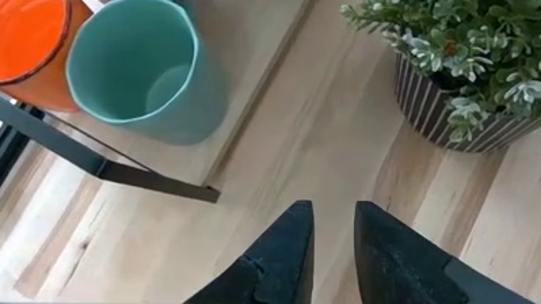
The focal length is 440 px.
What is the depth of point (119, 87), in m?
0.326
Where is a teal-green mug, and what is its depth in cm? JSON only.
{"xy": [147, 82], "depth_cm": 35.6}
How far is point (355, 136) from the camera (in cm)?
39.0
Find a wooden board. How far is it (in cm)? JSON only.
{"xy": [248, 7], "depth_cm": 38.6}
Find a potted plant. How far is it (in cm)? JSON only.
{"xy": [534, 11], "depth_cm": 19.6}
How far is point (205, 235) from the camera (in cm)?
38.7
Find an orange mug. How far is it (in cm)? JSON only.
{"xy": [22, 14], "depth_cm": 30.6}
